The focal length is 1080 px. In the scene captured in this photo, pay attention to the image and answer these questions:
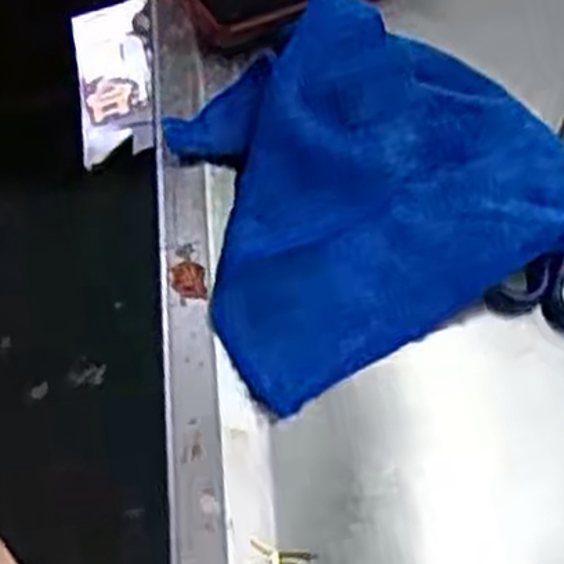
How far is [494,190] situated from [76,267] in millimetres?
805

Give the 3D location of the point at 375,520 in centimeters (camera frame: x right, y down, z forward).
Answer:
(3.9, 10.1, 46.2)

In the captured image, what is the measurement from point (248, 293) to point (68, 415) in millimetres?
753

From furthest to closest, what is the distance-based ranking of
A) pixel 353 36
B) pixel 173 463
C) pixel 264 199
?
pixel 353 36 > pixel 264 199 > pixel 173 463

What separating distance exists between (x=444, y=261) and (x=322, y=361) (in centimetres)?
7.7

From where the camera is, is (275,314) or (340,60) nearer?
(275,314)

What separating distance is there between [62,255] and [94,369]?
0.146 metres

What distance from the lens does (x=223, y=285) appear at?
498 millimetres

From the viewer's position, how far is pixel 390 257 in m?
0.512

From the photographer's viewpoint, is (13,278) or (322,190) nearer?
(322,190)

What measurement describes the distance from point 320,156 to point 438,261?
0.250 feet

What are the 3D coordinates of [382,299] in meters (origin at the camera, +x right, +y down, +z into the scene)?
(0.046, 0.008, 0.506)

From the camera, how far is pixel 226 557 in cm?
43.8

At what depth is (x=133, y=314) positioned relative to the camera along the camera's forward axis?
1.238m

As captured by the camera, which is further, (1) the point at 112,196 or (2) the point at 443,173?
(1) the point at 112,196

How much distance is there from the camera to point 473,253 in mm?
516

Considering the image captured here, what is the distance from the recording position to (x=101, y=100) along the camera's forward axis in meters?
0.828

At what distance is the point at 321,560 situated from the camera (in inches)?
17.74

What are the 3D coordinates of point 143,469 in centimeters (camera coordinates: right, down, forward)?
(-15.2, 20.5, 118.0)

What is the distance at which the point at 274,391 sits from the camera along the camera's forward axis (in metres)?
0.485

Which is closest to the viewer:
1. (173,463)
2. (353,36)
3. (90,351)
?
(173,463)

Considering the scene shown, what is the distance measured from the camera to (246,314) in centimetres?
49.2

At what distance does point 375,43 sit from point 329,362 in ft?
0.584
